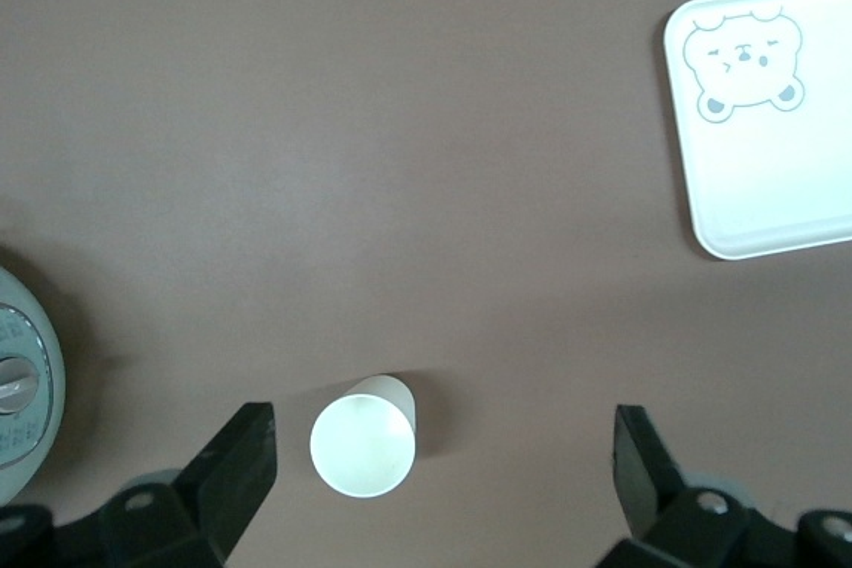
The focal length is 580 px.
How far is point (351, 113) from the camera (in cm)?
49.4
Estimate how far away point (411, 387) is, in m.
0.501
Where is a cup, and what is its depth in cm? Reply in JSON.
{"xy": [362, 445], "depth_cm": 42.1}
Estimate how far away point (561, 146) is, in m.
0.495
